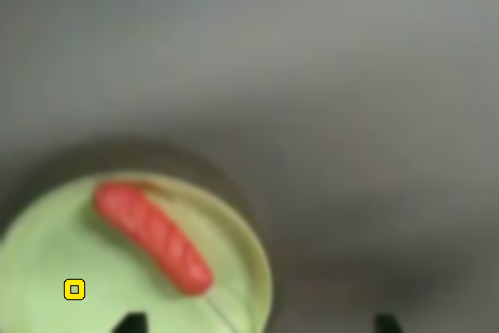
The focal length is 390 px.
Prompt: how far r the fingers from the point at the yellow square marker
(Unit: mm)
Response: Close to 185 millimeters.

